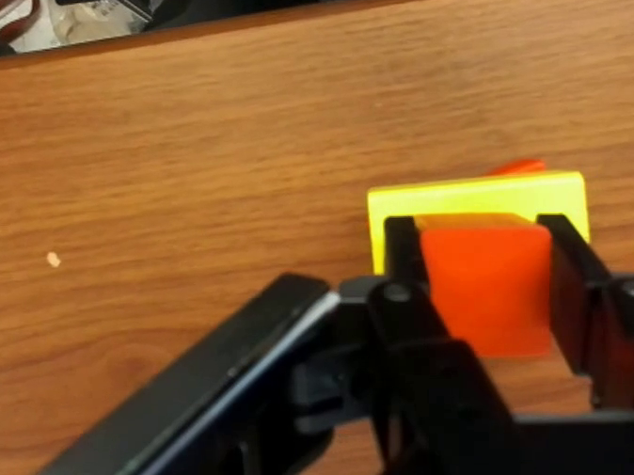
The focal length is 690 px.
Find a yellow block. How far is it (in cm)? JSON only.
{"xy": [525, 196], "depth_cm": 18.7}
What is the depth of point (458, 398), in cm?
9.1
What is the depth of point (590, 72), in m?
0.25
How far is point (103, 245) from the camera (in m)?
0.26
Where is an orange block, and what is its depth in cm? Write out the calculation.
Position in the image: (487, 263)
Edges: (486, 227), (486, 356)
Apparent span = 356 - 227 = 129 px
Physical span ≈ 2.9 cm
Distance from the camera = focal length · physical span / apparent span = 690 · 2.9 / 129 = 15.5 cm
